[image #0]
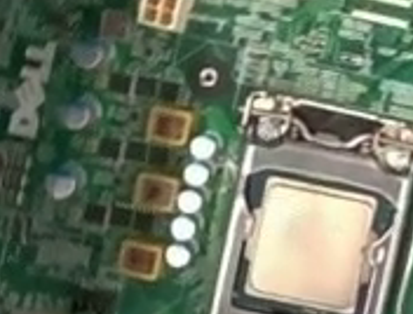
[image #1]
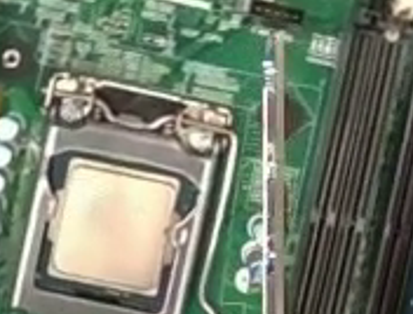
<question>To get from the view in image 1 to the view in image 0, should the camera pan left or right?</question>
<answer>Left</answer>
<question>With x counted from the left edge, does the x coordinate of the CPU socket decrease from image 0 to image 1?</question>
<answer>Yes</answer>
